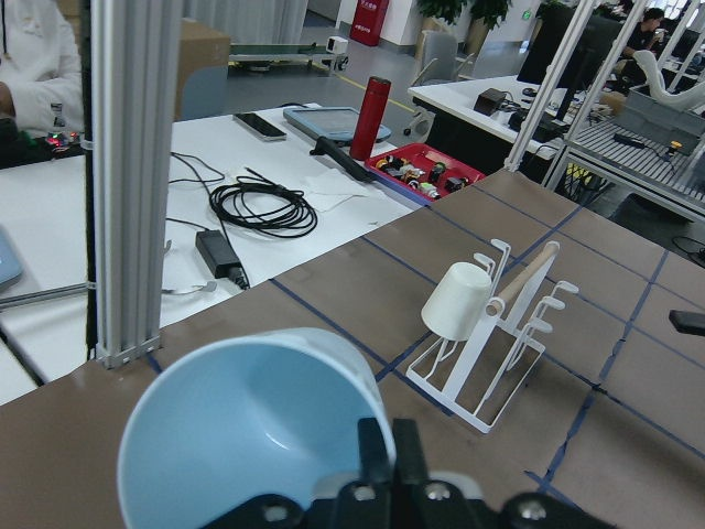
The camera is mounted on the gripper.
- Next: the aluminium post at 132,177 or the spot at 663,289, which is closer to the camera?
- Should be the aluminium post at 132,177.
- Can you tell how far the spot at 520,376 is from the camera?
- That's 76.1 cm.
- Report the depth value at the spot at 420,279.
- It's roughly 90.4 cm from the lens.
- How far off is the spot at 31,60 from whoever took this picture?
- About 125.5 cm.
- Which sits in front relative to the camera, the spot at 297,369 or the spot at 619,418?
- the spot at 297,369
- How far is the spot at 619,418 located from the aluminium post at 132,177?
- The distance is about 71.7 cm.
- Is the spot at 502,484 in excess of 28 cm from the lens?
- yes
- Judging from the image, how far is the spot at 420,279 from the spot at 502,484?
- Straight line: 38.8 cm.
